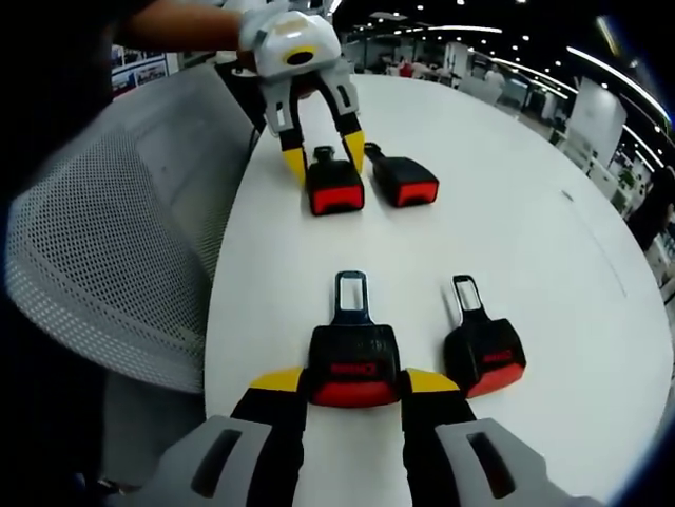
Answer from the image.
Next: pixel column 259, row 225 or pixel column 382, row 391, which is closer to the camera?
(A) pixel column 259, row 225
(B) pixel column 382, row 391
(B) pixel column 382, row 391
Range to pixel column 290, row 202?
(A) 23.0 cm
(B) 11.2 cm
(A) 23.0 cm
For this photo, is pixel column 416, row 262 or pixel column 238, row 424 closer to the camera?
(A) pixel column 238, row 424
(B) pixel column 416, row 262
(A) pixel column 238, row 424
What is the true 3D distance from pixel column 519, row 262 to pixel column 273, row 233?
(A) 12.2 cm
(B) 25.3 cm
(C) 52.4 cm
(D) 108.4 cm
(B) 25.3 cm
